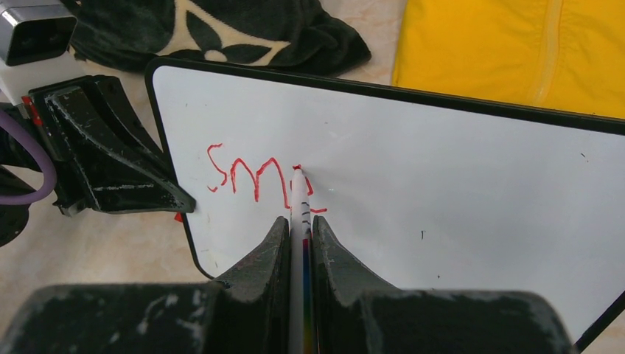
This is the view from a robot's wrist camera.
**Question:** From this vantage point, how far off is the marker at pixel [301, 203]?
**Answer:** approximately 16.0 cm

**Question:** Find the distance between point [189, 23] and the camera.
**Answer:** approximately 34.3 cm

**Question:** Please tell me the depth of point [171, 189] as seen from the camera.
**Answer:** approximately 25.0 cm

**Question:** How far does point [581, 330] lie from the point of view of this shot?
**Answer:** approximately 18.9 cm

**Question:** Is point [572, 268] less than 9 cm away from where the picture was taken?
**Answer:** no

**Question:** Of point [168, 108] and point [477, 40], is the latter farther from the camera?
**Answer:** yes

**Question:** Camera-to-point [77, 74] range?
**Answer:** approximately 25.2 cm

